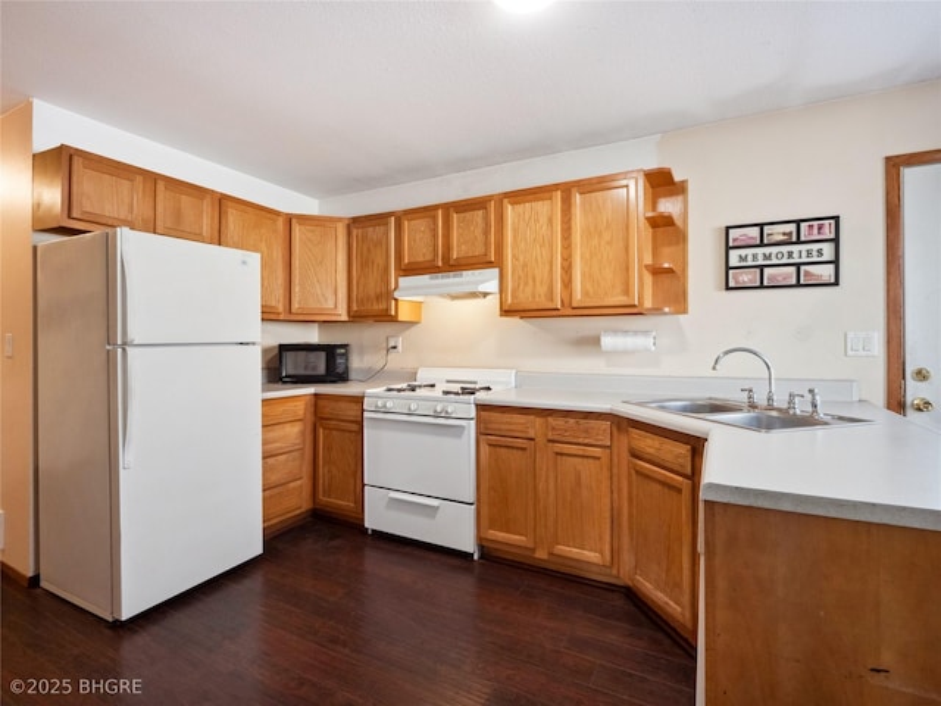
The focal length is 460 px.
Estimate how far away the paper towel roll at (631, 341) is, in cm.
262.9
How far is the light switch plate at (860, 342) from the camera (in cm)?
219.7
